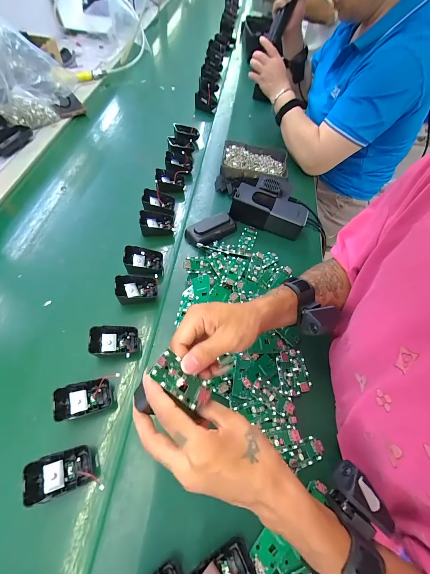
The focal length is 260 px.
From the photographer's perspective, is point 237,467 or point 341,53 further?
point 341,53

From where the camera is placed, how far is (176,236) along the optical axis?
1.853 ft

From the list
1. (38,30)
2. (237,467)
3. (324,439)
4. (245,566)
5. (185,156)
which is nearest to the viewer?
(237,467)

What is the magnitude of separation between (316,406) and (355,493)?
154 millimetres

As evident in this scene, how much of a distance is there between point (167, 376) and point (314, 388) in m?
0.268

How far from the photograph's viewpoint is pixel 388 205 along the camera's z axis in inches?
12.98

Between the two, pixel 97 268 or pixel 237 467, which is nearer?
pixel 237 467

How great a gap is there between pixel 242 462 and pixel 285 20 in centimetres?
94.6

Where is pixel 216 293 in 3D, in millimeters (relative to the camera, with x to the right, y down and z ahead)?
(2, 11, 446)

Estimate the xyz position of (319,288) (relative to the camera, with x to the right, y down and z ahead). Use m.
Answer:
(0.151, 0.002, 0.380)

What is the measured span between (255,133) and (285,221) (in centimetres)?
46.1

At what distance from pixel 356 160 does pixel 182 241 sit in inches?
21.68

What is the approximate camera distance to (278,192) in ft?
1.873

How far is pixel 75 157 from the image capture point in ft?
2.838

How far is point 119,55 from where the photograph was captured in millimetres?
1042

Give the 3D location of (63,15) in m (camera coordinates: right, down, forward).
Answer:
(-0.656, -1.175, 1.143)

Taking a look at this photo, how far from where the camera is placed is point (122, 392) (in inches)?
15.37

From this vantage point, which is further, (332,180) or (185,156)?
(332,180)

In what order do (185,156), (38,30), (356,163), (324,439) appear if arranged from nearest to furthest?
(324,439) < (185,156) < (356,163) < (38,30)

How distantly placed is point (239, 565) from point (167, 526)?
0.090 metres

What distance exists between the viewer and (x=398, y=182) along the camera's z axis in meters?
0.324

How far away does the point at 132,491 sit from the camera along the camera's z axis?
1.031 feet

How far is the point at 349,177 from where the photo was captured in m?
0.759
